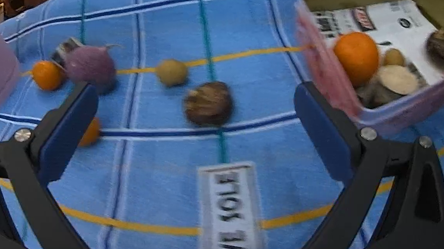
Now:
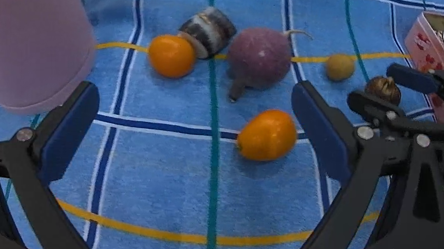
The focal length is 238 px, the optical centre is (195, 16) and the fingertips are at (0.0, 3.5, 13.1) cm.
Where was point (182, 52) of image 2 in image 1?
[50, 72]
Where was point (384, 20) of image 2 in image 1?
[259, 14]
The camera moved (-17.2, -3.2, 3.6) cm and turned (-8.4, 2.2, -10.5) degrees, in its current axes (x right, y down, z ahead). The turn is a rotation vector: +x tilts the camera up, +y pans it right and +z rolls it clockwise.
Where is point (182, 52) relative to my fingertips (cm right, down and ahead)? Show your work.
Same point in image 1: (50, 72)
Lens distortion: too large to triangulate
Depth ≈ 19.0 cm
Right of the camera = (x - centre x) × depth / focal length = (182 - 195) × 19.0 / 238 = -1.0 cm
Down from the camera = (y - centre y) × depth / focal length = (52 - 16) × 19.0 / 238 = 2.9 cm
From the fingertips = (right, down, depth) - fingertips = (-1.0, 2.9, 19.0) - (0.0, 3.5, 13.1) = (-1.0, -0.6, 5.9) cm
Between the fingers? no
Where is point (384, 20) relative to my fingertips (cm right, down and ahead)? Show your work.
Same point in image 1: (259, 14)
Lens distortion: too large to triangulate
Depth ≈ 22.7 cm
Right of the camera ≈ 23.5 cm
Down from the camera ≈ 0.5 cm
From the fingertips = (right, down, depth) - fingertips = (23.5, 0.5, 22.7) - (0.0, 3.5, 13.1) = (23.5, -3.0, 9.6) cm
Between the fingers? no
